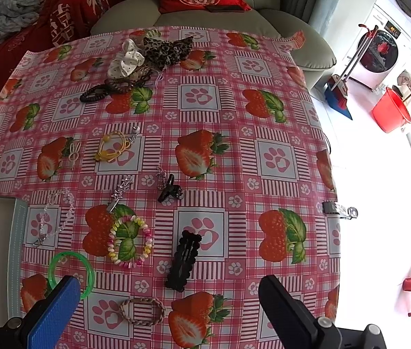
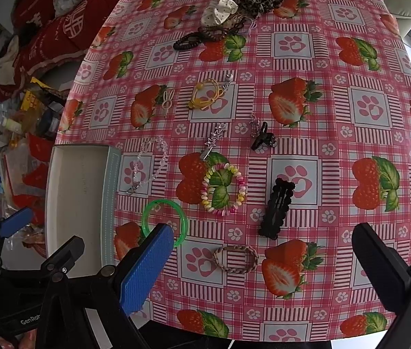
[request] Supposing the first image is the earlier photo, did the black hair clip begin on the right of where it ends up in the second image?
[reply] no
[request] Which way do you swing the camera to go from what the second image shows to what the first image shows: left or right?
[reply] right
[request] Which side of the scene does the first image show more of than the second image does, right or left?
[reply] right
